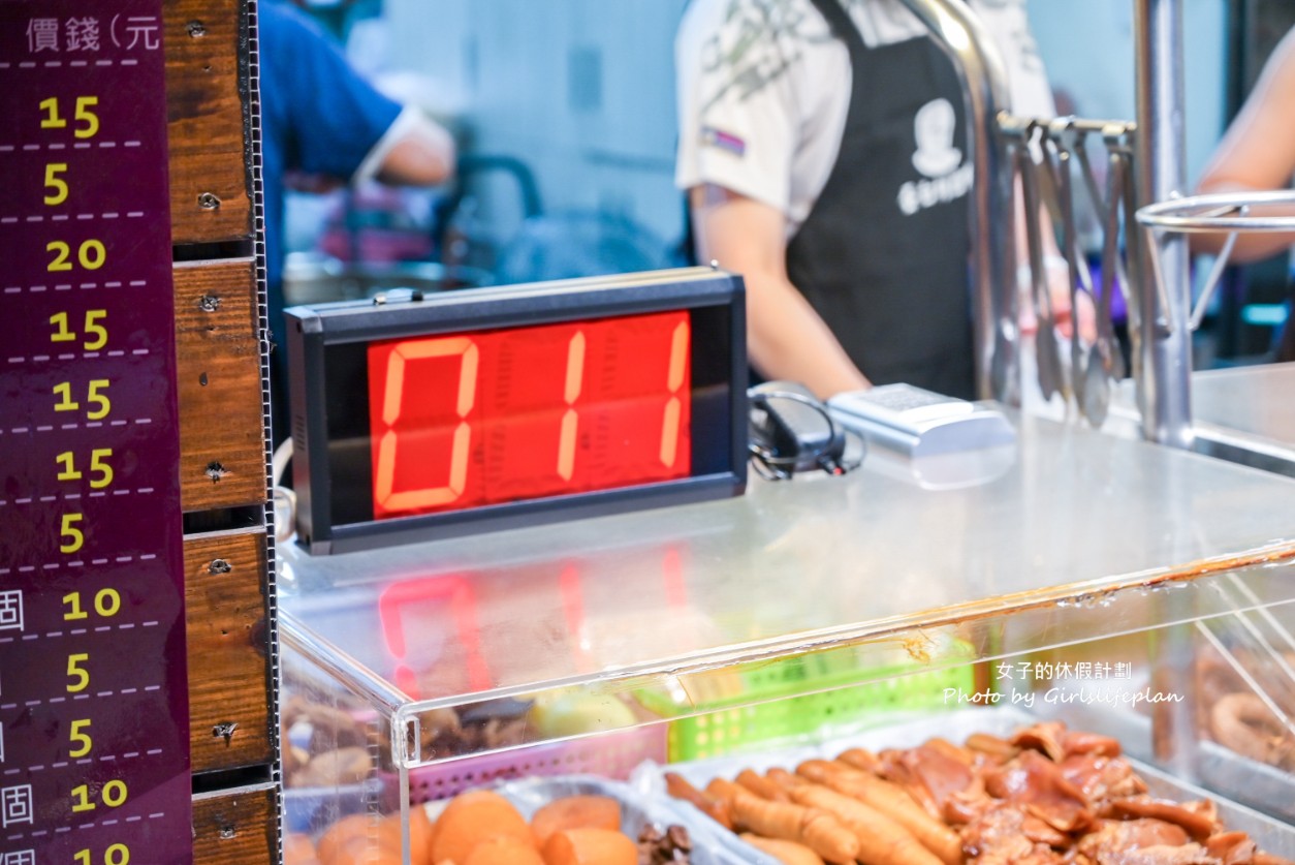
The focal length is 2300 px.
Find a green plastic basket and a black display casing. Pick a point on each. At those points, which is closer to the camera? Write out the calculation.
Green plastic basket: at (801, 708), depth ≈ 200.5 cm
Black display casing: at (487, 310), depth ≈ 180.0 cm
Compare the depths: 180.0 < 200.5
Answer: black display casing
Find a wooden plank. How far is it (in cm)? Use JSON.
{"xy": [219, 384], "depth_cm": 138.8}
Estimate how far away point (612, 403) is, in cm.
187.2
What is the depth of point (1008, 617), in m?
1.652
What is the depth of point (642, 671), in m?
1.546
